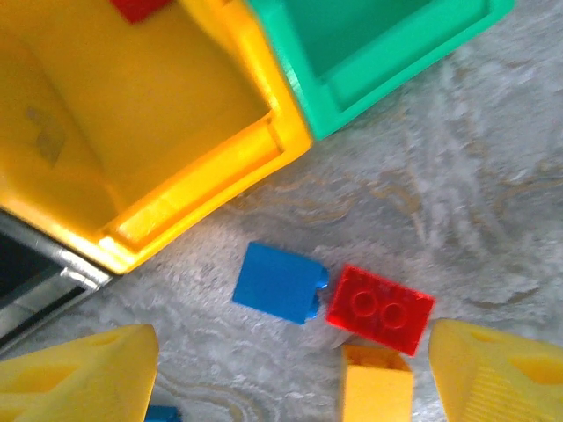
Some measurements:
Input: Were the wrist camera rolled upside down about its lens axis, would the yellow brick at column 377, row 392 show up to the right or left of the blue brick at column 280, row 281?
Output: Left.
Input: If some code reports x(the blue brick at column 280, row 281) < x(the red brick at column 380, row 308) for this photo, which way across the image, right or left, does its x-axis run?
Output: Right.
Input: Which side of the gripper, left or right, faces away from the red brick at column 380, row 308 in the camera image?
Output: Left.
